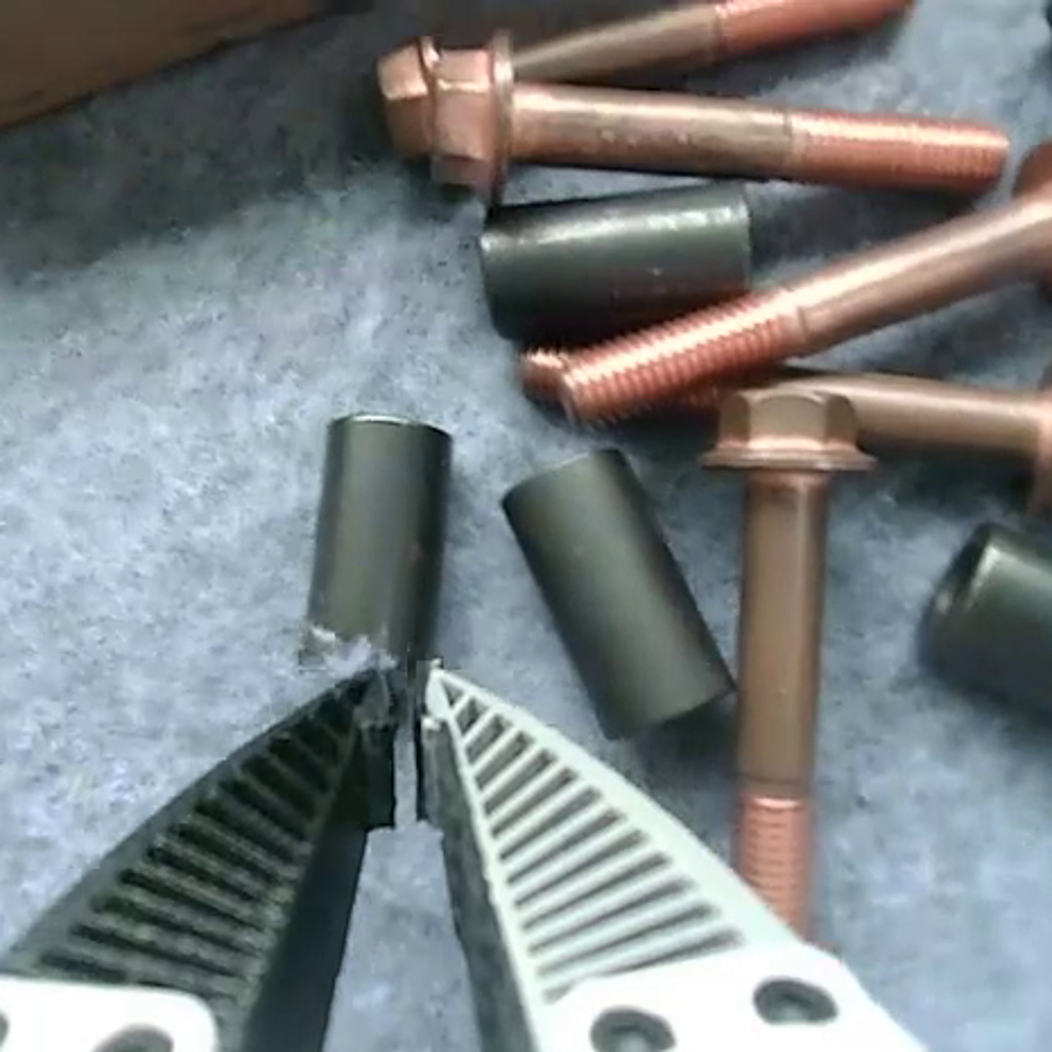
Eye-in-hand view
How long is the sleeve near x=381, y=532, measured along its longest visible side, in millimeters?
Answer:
roughly 29 mm
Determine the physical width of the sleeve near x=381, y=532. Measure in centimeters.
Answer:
roughly 1.7 cm
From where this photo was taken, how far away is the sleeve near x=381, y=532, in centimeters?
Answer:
roughly 13.2 cm
